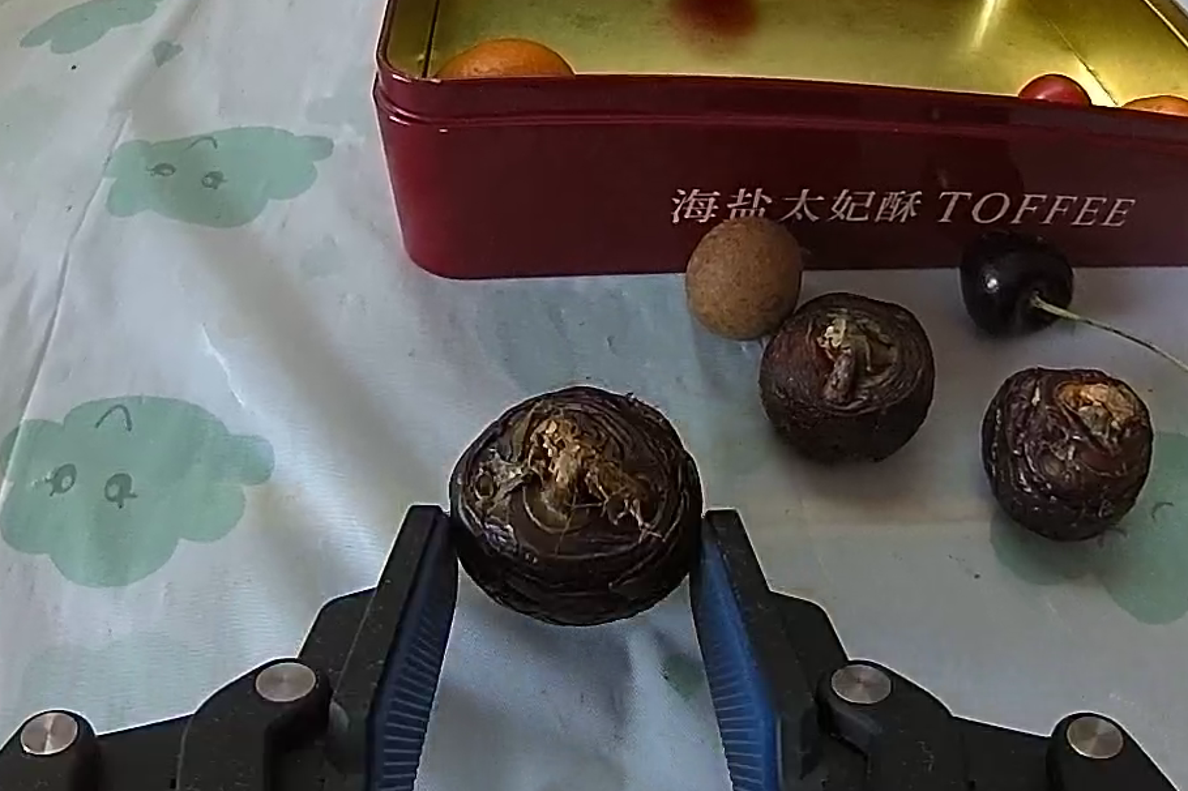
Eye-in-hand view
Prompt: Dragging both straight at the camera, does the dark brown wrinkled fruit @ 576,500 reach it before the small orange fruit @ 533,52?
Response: yes

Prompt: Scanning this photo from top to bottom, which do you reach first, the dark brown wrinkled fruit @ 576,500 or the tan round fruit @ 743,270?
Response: the tan round fruit

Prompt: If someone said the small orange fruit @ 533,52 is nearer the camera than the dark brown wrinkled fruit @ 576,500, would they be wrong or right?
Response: wrong

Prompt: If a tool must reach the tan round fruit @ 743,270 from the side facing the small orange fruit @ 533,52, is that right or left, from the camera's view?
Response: left

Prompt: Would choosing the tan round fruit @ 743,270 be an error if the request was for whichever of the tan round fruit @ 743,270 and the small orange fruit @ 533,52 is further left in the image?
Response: yes

